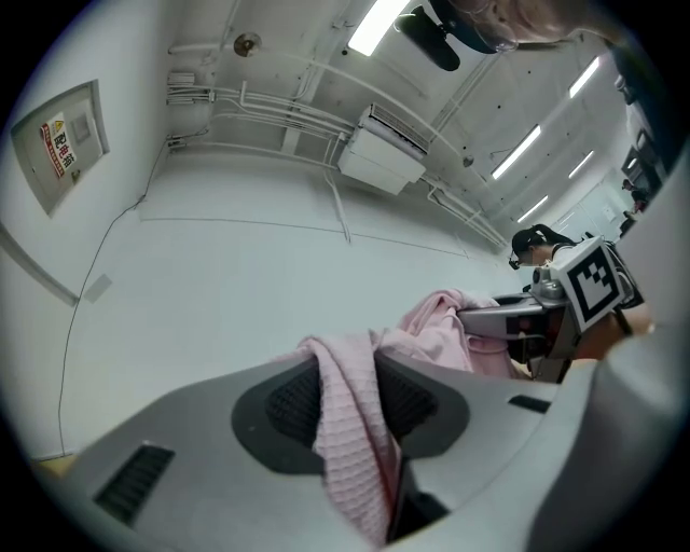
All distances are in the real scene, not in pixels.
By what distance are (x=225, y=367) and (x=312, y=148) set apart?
2276 millimetres

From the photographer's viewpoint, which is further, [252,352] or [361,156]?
[361,156]

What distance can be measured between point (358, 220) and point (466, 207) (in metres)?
2.387

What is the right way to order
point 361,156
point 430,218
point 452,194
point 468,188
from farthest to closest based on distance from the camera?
point 468,188 > point 430,218 > point 452,194 > point 361,156

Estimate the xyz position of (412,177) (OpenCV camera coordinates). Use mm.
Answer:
(872, -1319, 1900)

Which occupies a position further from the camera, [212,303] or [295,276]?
[295,276]

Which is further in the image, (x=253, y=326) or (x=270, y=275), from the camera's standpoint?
(x=270, y=275)

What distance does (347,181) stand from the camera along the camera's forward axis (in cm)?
192.3

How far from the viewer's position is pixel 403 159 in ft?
5.439

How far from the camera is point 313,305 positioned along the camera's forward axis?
3.274 ft

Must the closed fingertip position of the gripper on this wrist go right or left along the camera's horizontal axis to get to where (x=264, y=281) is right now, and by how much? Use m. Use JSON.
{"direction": "left", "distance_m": 0.512}

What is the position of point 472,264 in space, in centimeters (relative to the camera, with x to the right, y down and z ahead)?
(246.3, -21.4, 272.9)

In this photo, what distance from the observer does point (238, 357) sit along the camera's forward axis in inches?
26.41

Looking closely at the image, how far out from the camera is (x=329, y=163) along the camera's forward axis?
1770 mm

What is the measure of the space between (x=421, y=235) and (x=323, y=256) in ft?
5.196

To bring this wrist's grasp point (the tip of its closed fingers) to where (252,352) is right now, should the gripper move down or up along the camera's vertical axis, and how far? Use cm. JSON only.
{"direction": "down", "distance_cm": 33.7}

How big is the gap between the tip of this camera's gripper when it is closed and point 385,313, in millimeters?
1184

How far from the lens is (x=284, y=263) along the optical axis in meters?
1.055

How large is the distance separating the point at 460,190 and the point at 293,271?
4274mm

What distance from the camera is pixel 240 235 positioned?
100.3 cm

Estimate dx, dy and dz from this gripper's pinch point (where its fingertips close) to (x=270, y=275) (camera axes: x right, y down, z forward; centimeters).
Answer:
(-49.4, -5.4, 85.9)

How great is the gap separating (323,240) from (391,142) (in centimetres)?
142.8

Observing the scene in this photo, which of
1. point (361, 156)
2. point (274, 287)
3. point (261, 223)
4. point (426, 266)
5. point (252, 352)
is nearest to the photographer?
point (252, 352)

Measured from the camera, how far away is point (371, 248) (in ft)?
5.022

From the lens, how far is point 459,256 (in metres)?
2.557

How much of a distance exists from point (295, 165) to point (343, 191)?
2.116 ft

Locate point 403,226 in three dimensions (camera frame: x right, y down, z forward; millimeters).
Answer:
(747, -645, 2038)
